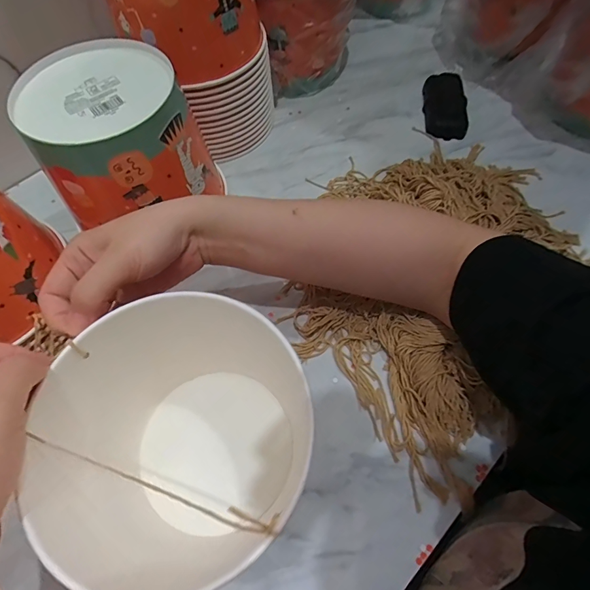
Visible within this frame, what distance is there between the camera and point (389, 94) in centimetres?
53.9

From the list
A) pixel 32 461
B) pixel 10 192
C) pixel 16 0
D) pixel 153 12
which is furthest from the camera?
pixel 10 192

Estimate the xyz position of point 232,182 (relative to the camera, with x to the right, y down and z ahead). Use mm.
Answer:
(-78, -140, 479)

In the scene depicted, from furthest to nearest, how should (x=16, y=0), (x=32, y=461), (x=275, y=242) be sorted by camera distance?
(x=16, y=0)
(x=275, y=242)
(x=32, y=461)

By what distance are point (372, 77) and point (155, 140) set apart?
1.295ft

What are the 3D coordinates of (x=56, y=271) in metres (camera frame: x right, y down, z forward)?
(-0.169, -0.017, 0.273)

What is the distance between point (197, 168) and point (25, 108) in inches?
5.40

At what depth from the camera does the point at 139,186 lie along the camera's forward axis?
1.053ft

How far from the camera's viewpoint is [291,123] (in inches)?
20.40

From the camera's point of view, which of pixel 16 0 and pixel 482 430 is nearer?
pixel 482 430

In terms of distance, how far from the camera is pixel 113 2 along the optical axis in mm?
357

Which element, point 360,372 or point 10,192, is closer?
point 360,372

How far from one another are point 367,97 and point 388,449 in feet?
1.519

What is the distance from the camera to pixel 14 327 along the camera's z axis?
324mm

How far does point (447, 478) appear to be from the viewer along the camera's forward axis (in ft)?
1.045

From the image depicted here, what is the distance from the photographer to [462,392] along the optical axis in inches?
13.21

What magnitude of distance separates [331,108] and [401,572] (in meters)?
0.531

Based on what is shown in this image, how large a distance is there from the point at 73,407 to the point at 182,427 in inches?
4.00

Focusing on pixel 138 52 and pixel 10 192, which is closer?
pixel 138 52

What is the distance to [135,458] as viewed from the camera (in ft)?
1.046

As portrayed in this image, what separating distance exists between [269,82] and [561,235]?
38.4cm

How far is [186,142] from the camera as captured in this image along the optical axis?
33.5 centimetres

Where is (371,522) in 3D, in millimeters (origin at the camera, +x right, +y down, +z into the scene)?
(61, 181, 307)
